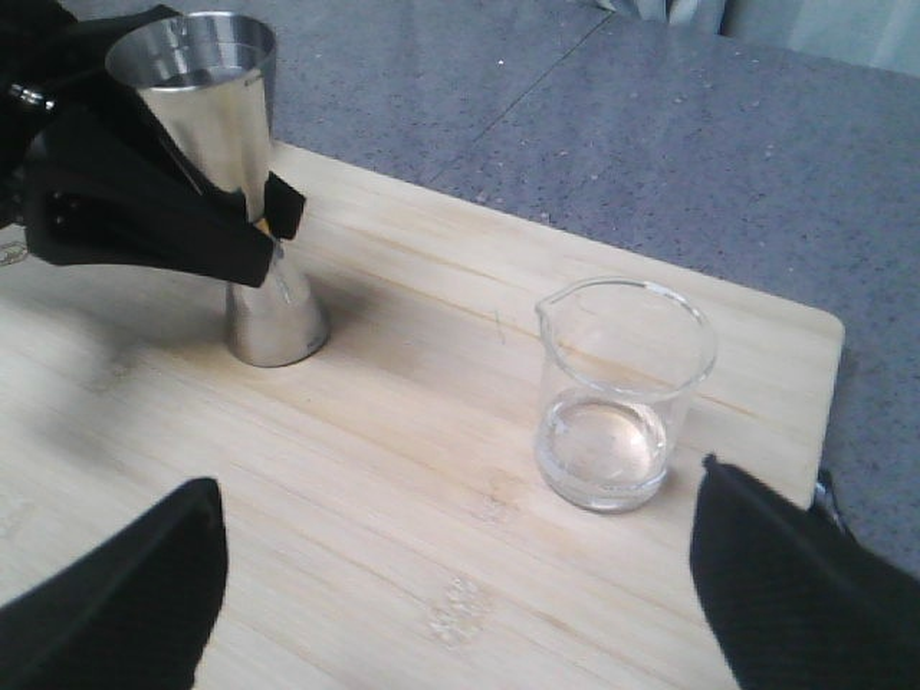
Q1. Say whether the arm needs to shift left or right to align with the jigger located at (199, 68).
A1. Left.

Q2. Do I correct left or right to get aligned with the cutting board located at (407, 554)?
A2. Left.

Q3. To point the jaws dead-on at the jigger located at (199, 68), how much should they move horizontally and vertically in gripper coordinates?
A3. Left by 7.7cm; up by 7.0cm.

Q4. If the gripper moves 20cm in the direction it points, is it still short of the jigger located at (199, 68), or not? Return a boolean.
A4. False

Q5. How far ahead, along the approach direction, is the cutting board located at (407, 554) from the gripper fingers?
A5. Approx. 7.7cm.

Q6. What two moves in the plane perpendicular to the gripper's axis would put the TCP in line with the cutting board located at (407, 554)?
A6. Left by 1.7cm; down by 6.7cm.

